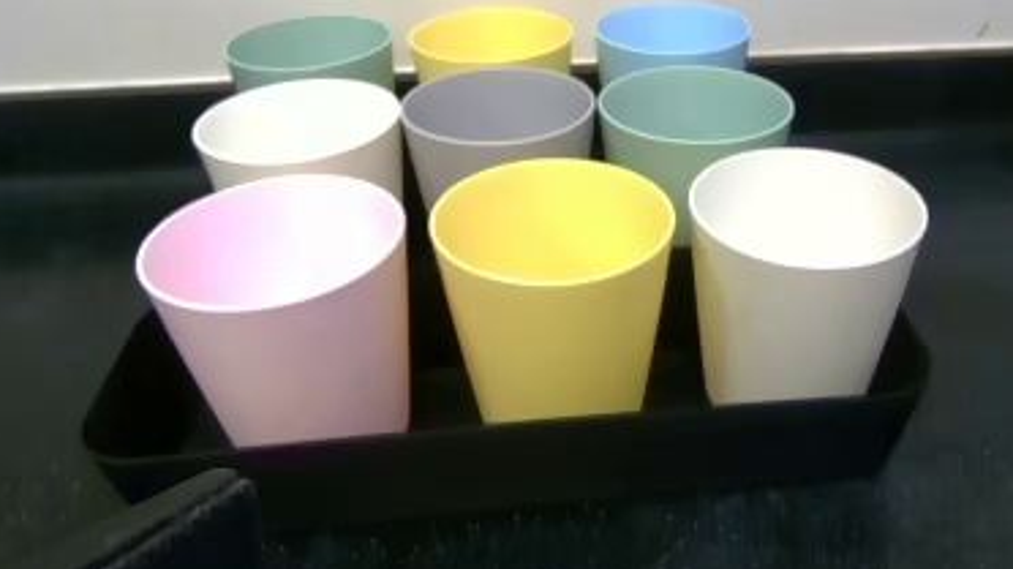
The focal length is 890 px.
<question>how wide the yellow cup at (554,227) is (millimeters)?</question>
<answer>63 millimeters</answer>
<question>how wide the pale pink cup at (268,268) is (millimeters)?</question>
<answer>67 millimeters</answer>
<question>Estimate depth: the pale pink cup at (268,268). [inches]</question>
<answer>11.4 inches</answer>
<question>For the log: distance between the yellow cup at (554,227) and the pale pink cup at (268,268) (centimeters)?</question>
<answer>9.5 centimeters</answer>
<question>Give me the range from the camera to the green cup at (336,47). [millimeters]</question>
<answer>428 millimeters</answer>
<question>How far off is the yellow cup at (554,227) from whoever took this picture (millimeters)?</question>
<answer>306 millimeters</answer>
